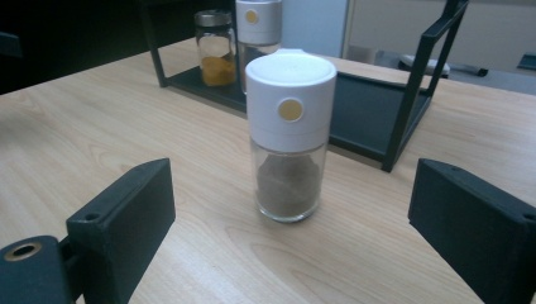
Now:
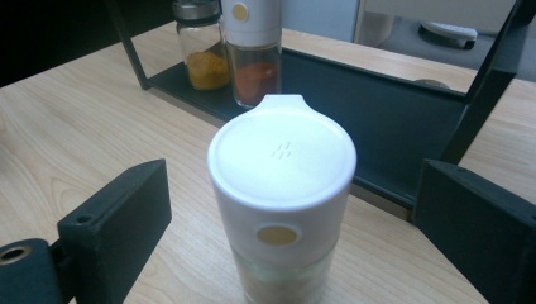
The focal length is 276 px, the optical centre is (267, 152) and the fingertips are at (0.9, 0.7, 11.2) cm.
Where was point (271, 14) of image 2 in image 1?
[275, 18]
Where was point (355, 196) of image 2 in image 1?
[341, 155]
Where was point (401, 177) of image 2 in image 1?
[375, 139]
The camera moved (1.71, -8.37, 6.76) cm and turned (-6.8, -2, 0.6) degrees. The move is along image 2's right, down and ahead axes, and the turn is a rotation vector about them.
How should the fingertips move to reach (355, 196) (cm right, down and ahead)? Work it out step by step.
Same point in image 1: (341, 155)
Lens distortion: small
Corrected for the turn = (341, 155) rotated by (6.8, 2, -0.6) degrees = (352, 121)
Disparity in y = 121 - 196 = -75 px
Pixels from centre = 121 - 152 = -31 px
Depth = (focal length * move down - pixels from centre * move ahead) / disparity = (276 * (-8.37) - (-31) * 6.76) / (-75) = (-2310.12 - (-209.56)) / (-75) = -2100.56 / (-75) = 28.0 cm
Right of the camera = (x - centre x) * depth / focal length = (355 - 267) * 28.0 / 276 = 8.9 cm
Down from the camera = (y - centre y) * depth / focal length = (196 - 152) * 28.0 / 276 = 4.5 cm
Offset = (right, down, depth) - fingertips = (8.9, 4.5, 28.0) - (0.9, 0.7, 11.2) = (8.0, 3.8, 16.8) cm
Between the fingers? no
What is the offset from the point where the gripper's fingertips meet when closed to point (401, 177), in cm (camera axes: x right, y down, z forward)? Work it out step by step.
Same point in image 1: (375, 139)
Lens distortion: small
Corrected for the turn = (375, 139) rotated by (6.8, 2, -0.6) degrees = (387, 104)
Disparity in y = 104 - 177 = -73 px
Pixels from centre = 104 - 152 = -48 px
Depth = (focal length * move down - pixels from centre * move ahead) / disparity = (276 * (-8.37) - (-48) * 6.76) / (-73) = (-2310.12 - (-324.48)) / (-73) = -1985.64 / (-73) = 27.2 cm
Right of the camera = (x - centre x) * depth / focal length = (401 - 267) * 27.2 / 276 = 13.2 cm
Down from the camera = (y - centre y) * depth / focal length = (177 - 152) * 27.2 / 276 = 2.5 cm
Offset = (right, down, depth) - fingertips = (13.2, 2.5, 27.2) - (0.9, 0.7, 11.2) = (12.3, 1.8, 16.0) cm
Between the fingers? no
